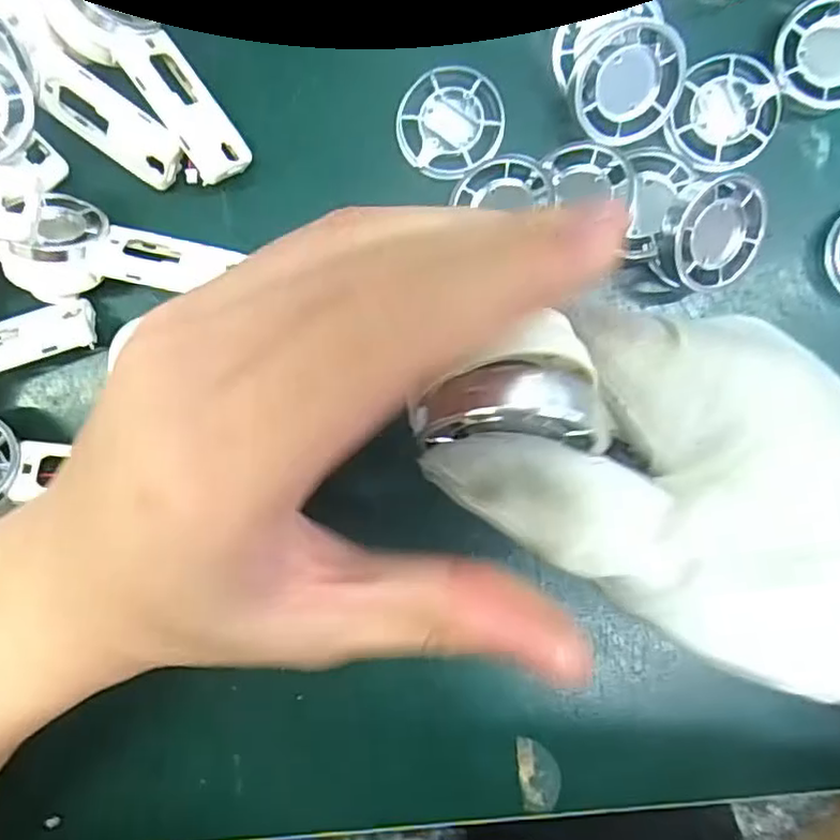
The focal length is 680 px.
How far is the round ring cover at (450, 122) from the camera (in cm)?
25.0
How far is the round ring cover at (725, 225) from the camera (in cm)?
22.9
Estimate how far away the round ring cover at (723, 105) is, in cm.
24.1
